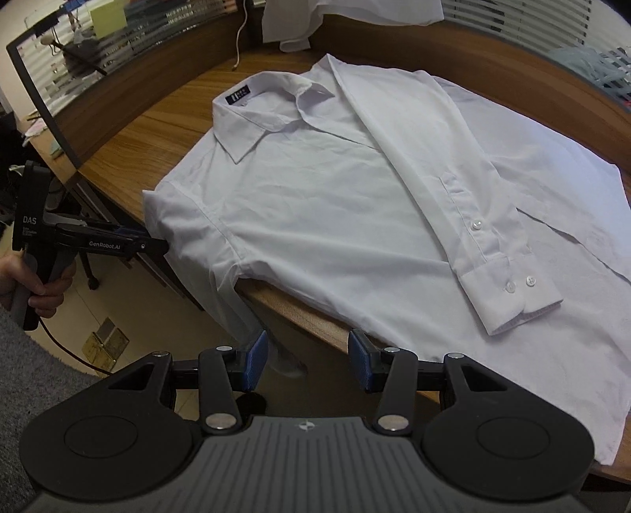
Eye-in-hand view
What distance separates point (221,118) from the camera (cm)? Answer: about 39.1 centimeters
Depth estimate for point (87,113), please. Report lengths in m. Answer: about 0.423 meters
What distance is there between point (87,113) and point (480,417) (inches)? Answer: about 28.0 inches
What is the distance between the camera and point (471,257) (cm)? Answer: about 24.4 centimeters
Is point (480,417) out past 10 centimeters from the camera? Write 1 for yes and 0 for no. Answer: 0
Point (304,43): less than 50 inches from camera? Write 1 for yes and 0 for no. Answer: 1
